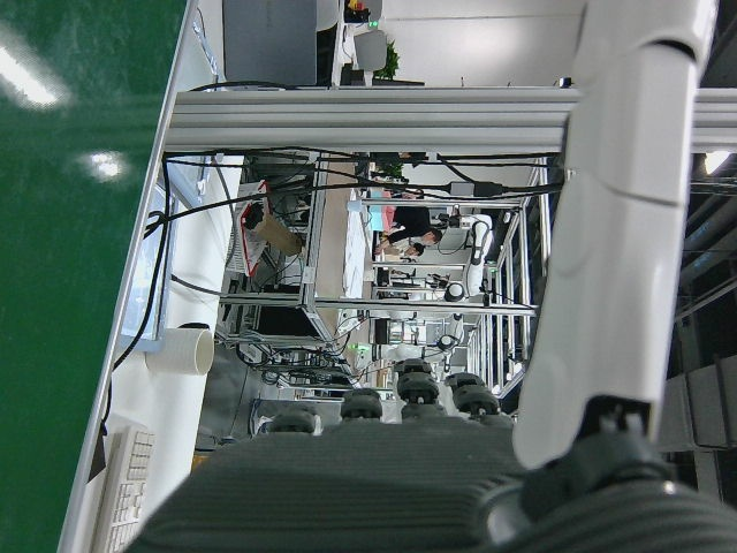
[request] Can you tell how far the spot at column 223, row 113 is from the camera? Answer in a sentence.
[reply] The spot at column 223, row 113 sits about 0.576 m away.
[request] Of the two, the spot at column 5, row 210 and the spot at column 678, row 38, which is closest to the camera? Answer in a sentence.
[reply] The spot at column 678, row 38 is closest.
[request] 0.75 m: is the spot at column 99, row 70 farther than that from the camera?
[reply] No.
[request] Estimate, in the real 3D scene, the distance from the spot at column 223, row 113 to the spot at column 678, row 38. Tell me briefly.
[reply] Approximately 0.554 m.
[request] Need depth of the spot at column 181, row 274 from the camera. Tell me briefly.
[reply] Roughly 1.058 m from the viewpoint.
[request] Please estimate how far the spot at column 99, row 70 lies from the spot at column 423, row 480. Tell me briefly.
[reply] About 0.344 m, straight-line.
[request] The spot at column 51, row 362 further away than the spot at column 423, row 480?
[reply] Yes.
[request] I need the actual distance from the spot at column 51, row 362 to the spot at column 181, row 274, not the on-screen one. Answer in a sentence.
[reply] It comes to 0.791 m.
